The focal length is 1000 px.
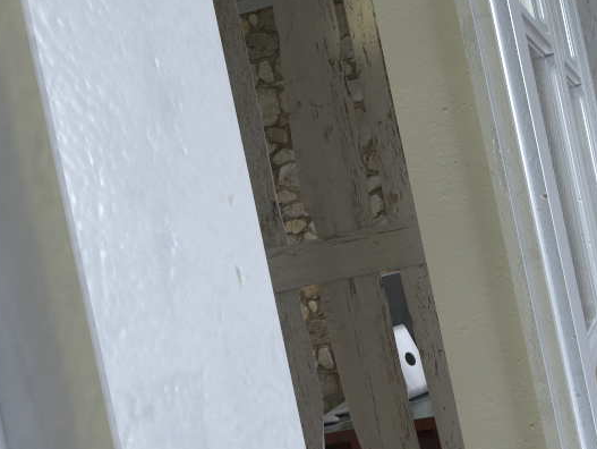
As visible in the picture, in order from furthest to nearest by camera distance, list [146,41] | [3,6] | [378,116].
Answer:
[378,116] > [146,41] > [3,6]

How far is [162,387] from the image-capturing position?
0.22 metres

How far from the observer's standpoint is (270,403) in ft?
0.90

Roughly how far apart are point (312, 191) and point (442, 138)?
1.69 m

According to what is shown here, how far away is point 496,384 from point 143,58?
793mm

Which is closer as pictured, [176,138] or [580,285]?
[176,138]

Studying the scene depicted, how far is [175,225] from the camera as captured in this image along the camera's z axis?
245 millimetres

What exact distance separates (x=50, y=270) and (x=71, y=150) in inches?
1.0

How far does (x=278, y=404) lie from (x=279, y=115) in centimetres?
554

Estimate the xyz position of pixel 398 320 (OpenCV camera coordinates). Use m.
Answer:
(0.39, 0.38, 3.92)

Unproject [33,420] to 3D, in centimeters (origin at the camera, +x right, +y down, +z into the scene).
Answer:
(-5, 4, 21)

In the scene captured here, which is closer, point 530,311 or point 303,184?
point 530,311

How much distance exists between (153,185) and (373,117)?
2386mm

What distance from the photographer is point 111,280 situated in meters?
0.21

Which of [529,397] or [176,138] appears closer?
[176,138]

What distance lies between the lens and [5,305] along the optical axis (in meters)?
0.21

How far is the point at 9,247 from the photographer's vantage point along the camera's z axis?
211 mm

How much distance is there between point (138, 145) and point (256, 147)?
2491 millimetres

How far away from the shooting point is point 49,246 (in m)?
0.21

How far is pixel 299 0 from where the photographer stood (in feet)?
8.72

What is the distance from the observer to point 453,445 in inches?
101

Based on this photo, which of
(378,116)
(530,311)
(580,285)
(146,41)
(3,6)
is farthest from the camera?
(378,116)

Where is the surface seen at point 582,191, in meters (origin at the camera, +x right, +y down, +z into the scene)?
(0.43, -0.05, 1.49)
